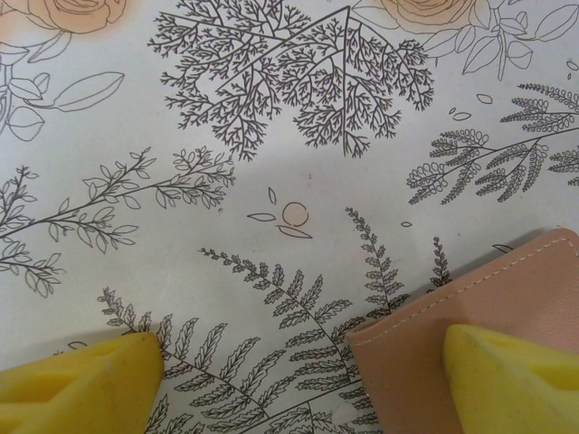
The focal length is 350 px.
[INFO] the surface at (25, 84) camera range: 9.7 centimeters.
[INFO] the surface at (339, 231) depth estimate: 10.3 centimeters.
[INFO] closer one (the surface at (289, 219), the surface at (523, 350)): The surface at (523, 350).
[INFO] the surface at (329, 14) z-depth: 10.9 centimeters.
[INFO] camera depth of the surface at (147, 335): 9.1 centimeters.
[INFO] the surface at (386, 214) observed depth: 10.5 centimeters.
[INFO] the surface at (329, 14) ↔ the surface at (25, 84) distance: 9.1 centimeters.
